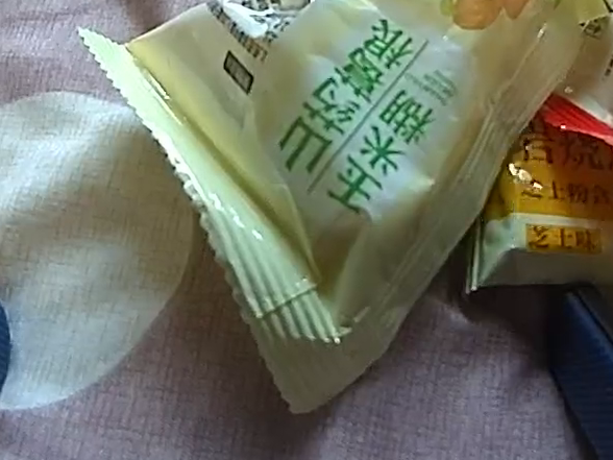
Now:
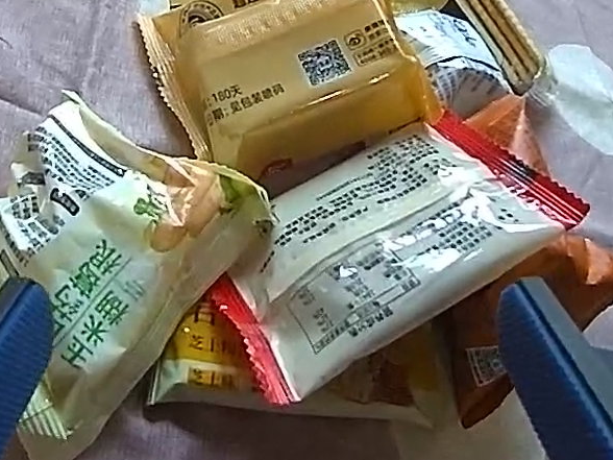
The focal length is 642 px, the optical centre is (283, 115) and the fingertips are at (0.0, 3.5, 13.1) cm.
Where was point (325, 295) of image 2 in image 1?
out of view
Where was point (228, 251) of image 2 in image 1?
[557, 57]
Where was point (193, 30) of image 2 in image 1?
out of view
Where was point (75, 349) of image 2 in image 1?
[353, 180]
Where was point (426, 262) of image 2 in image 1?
out of view
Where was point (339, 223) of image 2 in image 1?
out of view
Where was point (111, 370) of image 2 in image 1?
[411, 219]
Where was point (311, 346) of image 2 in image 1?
out of view
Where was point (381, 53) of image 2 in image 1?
out of view
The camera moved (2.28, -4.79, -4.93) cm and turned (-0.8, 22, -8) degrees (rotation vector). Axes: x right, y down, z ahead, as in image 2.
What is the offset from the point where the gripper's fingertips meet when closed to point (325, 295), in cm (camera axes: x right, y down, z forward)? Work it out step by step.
In image 1: out of view, so can't triangulate
Depth ≈ 15.8 cm
Right of the camera ≈ 1.1 cm
Down from the camera ≈ 4.6 cm
Offset = (right, down, depth) − fingertips = (1.1, 4.6, 15.8) − (0.0, 3.5, 13.1) = (1.1, 1.1, 2.7) cm
Would closing now pinch that exact spot? no
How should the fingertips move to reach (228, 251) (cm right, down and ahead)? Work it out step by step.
In image 1: (557, 57)
Lens distortion: large, but it has little effect on this depth
Corrected for the turn = (557, 57) rotated by (0.8, -22, 8) degrees = (302, 72)
Parallax in y = 72 − 251 = -179 px
Pixels from centre = 72 − 115 = -43 px
Depth = (focal length × move down − pixels from centre × move ahead) / parallax = (642 × (-4.79) − (-43) × (-4.93)) / (-179) = (-3075.18 − 211.99) / (-179) = -3287.17 / (-179) = 18.4 cm
Right of the camera = (x − centre x) × depth / focal length = (228 − 283) × 18.4 / 642 = -1.6 cm
Down from the camera = (y − centre y) × depth / focal length = (251 − 115) × 18.4 / 642 = 3.9 cm
Offset = (right, down, depth) − fingertips = (-1.6, 3.9, 18.4) − (0.0, 3.5, 13.1) = (-1.6, 0.4, 5.3) cm
Would closing now pinch that exact spot? no
